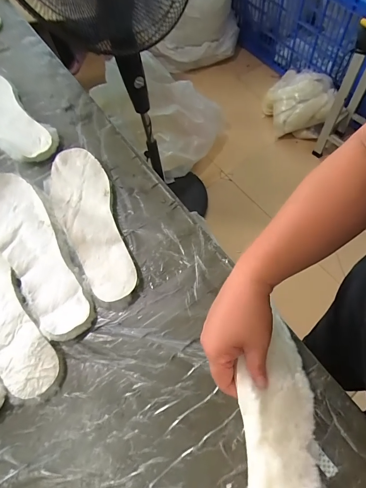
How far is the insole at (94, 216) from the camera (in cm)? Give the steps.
Endpoints: (67, 149), (115, 301)
Actual span ≈ 24.1 cm
Apparent span = √((115 − 67)² + (301 − 149)²) = 159 px
Focal length ≈ 310 px
Distance = focal length × actual span / apparent span = 310 × 24.1 / 159 = 47.0 cm
